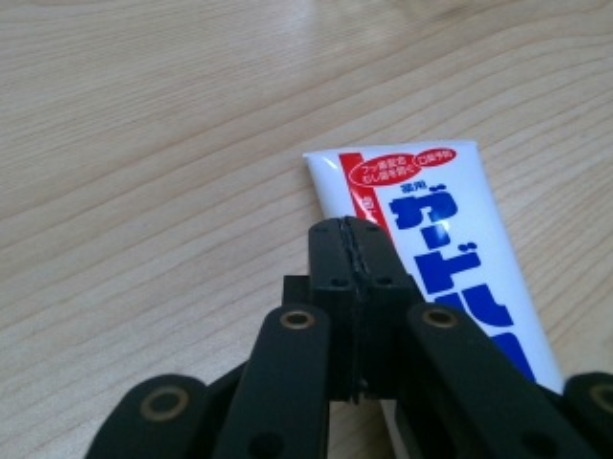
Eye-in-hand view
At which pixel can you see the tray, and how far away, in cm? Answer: no tray in view
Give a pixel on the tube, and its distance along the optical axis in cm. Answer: <447, 238>, 12.7 centimeters
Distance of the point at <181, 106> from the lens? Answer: approx. 16.0 centimeters
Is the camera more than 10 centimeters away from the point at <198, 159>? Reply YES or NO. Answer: YES
